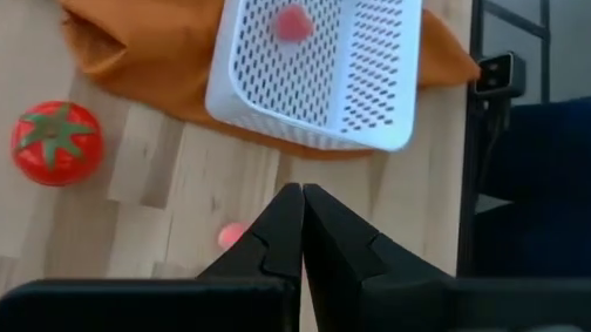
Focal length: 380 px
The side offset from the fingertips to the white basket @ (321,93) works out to 3.5 centimeters right.
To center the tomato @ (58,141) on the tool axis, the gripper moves 14.1 centimeters left and 2.5 centimeters down.
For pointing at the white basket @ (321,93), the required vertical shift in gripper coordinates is down.
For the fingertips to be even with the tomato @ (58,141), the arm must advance 11.8 centimeters.
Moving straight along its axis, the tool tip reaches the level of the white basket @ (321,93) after 25.6 centimeters.
